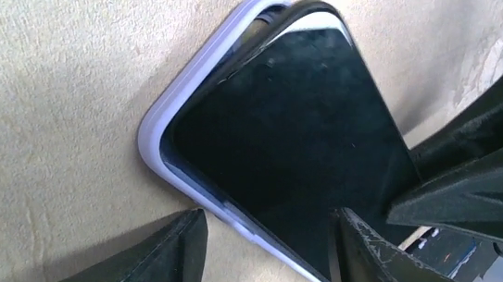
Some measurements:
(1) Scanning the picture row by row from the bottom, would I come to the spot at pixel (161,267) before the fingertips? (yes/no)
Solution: Yes
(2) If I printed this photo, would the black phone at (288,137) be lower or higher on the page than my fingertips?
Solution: Higher
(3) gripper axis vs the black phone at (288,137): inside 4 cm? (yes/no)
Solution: Yes
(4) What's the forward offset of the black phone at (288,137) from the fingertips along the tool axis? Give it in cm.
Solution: 2.1 cm
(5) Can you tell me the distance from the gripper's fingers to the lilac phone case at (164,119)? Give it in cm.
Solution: 5.2 cm
